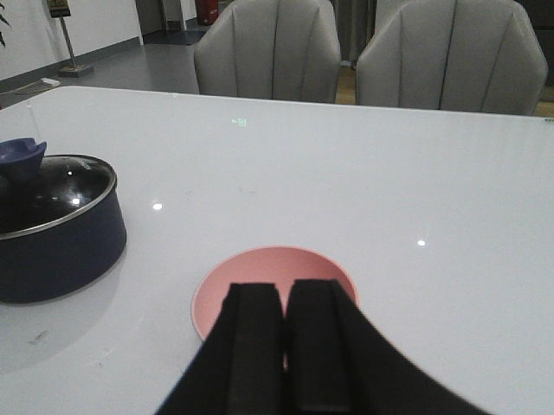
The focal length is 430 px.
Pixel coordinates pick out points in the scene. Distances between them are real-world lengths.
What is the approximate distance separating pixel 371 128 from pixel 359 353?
74.9 cm

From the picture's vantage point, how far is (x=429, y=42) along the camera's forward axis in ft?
3.958

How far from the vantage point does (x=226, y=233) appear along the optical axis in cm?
52.6

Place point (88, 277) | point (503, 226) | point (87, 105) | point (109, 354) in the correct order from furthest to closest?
point (87, 105)
point (503, 226)
point (88, 277)
point (109, 354)

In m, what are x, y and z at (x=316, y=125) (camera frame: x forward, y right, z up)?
(0.816, 0.080, 0.138)

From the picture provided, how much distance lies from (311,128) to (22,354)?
23.03 inches

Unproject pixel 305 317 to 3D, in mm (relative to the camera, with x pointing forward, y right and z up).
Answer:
(100, 7, -28)

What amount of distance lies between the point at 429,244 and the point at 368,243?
7.0 centimetres

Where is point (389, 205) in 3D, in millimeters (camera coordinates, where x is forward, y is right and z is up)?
(568, 154, -10)

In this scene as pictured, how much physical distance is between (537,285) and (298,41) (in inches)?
42.85

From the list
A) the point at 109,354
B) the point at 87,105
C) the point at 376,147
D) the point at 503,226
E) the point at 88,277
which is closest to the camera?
the point at 109,354

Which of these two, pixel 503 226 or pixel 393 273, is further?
pixel 503 226

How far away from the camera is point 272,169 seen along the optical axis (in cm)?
66.9

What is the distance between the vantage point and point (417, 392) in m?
0.072

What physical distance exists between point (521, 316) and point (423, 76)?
0.976 m

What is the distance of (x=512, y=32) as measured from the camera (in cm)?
109.8

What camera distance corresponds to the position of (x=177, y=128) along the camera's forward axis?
2.744 ft

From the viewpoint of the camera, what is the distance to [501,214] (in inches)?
21.15

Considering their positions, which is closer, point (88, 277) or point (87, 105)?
point (88, 277)

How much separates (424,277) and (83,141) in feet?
2.125

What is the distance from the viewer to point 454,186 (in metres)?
0.602

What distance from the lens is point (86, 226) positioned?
0.424 metres

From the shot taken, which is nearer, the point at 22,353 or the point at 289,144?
the point at 22,353
